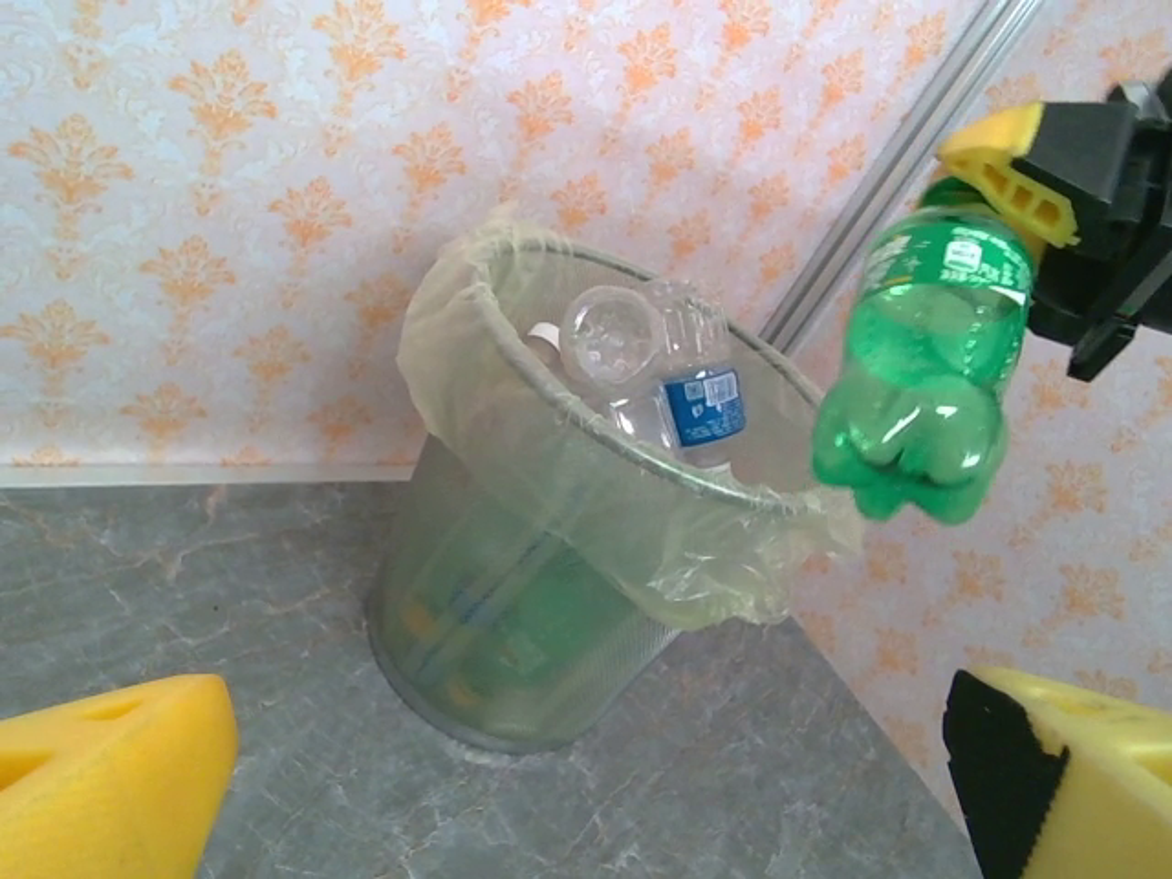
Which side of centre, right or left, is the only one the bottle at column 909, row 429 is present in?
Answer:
right
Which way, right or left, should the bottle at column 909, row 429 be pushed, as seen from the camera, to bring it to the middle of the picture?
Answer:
left
